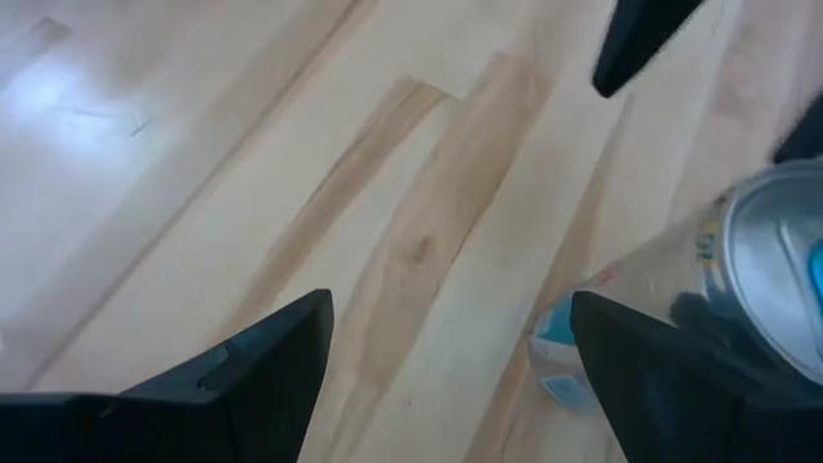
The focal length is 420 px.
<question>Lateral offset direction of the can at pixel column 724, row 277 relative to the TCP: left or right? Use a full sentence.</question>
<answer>To line up with the can at pixel column 724, row 277, the gripper must shift right.</answer>
